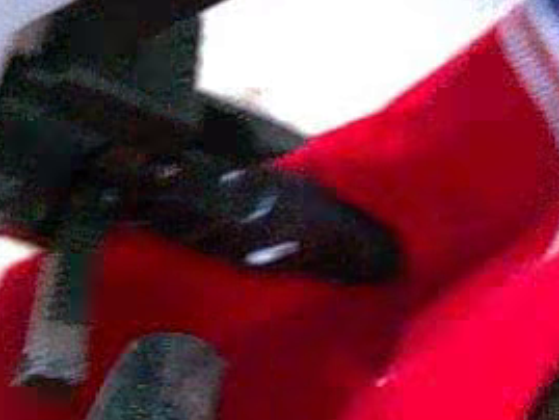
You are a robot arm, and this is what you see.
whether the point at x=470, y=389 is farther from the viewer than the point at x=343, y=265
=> nope
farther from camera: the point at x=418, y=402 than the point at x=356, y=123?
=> nope
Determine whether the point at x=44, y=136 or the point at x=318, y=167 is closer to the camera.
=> point at x=44, y=136
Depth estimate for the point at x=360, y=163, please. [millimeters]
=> 193
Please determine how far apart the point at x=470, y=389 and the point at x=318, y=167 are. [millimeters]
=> 127
